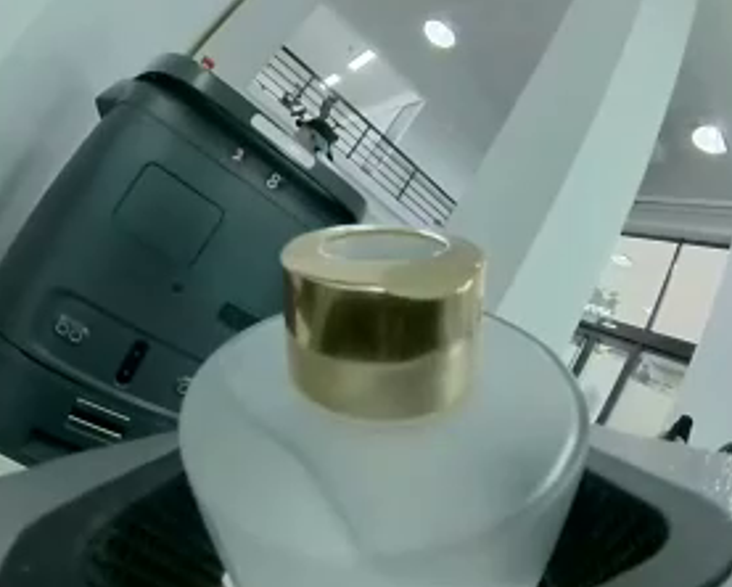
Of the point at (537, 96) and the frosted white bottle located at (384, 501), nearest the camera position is the frosted white bottle located at (384, 501).
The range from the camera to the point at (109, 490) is 0.072 meters.
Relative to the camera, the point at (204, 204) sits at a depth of 0.641 meters.
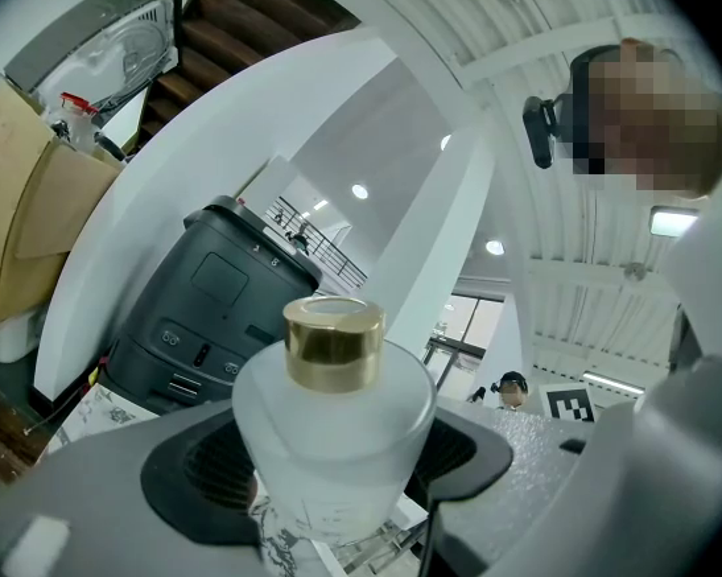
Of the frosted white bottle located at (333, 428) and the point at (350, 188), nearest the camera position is the frosted white bottle located at (333, 428).
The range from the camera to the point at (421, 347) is 0.665 meters.
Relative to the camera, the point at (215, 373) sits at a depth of 0.540 meters.
